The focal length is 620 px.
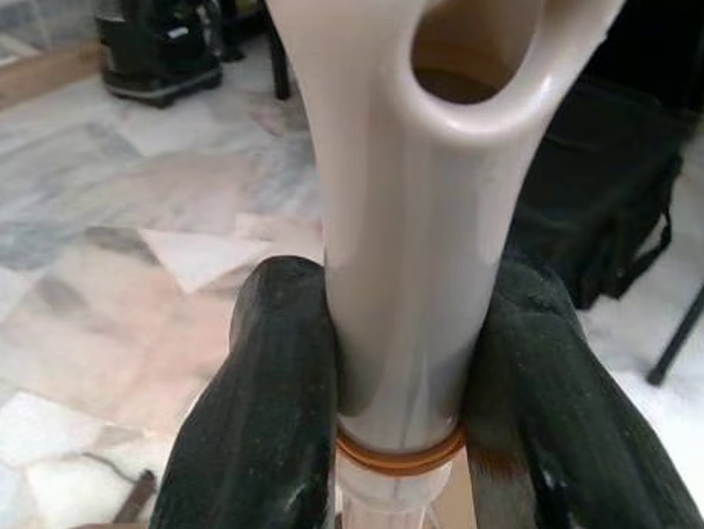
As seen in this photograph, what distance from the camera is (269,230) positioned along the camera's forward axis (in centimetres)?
126.9

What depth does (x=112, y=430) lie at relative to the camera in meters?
0.932

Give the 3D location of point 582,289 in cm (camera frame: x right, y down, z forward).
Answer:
(37.2, 4.0, 100.9)

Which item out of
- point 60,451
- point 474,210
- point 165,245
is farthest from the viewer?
point 165,245

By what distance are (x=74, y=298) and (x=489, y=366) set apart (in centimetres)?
118.4

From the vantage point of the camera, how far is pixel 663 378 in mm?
948

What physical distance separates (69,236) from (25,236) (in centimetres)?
9.4

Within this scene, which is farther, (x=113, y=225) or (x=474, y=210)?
(x=113, y=225)

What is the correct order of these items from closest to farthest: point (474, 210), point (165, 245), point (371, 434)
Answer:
point (474, 210) < point (371, 434) < point (165, 245)

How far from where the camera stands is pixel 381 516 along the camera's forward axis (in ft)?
0.384

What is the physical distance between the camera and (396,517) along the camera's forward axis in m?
0.120

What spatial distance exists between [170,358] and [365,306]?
1013 millimetres

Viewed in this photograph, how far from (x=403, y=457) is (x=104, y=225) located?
4.317ft

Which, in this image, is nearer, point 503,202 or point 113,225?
point 503,202

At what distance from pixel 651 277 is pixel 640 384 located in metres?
0.261

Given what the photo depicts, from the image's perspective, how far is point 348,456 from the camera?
0.304 feet

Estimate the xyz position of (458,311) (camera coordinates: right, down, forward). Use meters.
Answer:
(0.013, 0.006, 0.075)

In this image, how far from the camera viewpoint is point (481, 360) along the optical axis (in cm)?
8.2

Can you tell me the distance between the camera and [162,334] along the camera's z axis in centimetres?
106.7

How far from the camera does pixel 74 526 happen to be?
82.9 centimetres

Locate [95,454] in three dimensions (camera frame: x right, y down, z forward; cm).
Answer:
(-37.0, 27.4, 90.4)

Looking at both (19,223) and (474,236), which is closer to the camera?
(474,236)
